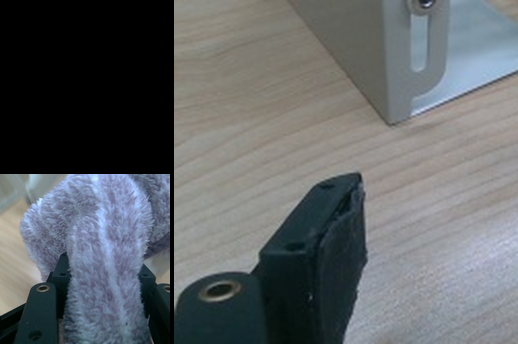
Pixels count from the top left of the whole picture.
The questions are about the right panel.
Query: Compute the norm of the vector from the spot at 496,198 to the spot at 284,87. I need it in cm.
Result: 9.9 centimetres
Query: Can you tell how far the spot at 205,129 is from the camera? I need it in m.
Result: 0.180 metres
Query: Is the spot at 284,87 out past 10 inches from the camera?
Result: no
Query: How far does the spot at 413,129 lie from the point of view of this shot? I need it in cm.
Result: 16.9 centimetres
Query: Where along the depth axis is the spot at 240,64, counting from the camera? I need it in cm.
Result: 20.5 centimetres
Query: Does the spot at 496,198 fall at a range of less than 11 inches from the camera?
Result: yes
